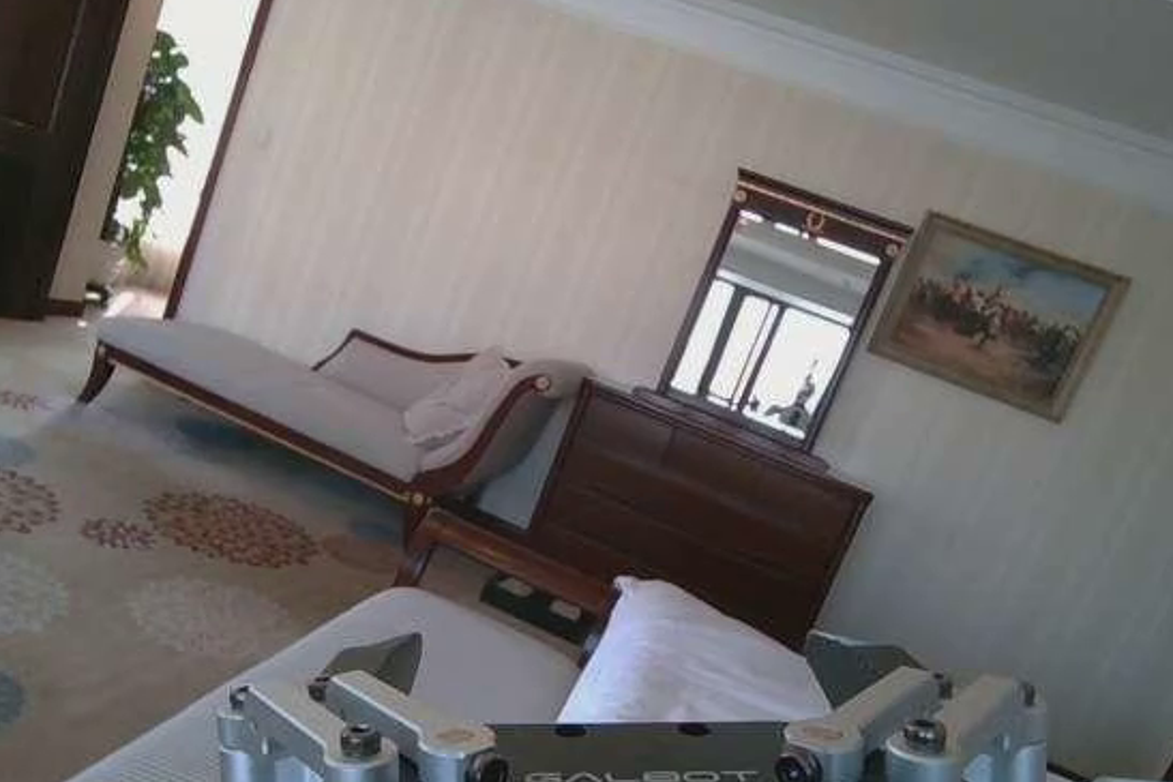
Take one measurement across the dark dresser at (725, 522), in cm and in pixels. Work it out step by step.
Real size ≈ 113.3 cm
Edges: (557, 458), (838, 565)
Apparent size = √((838 - 557)² + (565 - 458)²) = 301 px
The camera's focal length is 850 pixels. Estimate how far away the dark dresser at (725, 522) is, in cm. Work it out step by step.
Distance = focal length · real size / apparent size = 850 · 113.3 / 301 = 320.0 cm
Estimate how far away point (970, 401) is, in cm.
344.6
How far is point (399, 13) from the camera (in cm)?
380.2
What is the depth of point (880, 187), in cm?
345.0
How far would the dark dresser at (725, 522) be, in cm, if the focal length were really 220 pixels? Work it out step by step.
Distance = focal length · real size / apparent size = 220 · 113.3 / 301 = 82.8 cm
